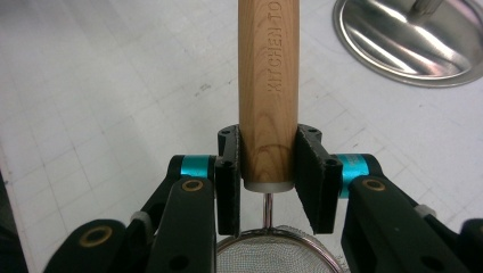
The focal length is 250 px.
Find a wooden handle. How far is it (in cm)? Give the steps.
Position in the image: (269, 26)
Edge pixels: (239, 96), (296, 96)
Size in pixels = 296 - 239 = 57 px
True size ≈ 2.2 cm
Distance = focal length · true size / size in pixels = 250 · 2.2 / 57 = 9.6 cm
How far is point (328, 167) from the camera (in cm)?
7.3
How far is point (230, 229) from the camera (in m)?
0.077
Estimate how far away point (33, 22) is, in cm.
25.8
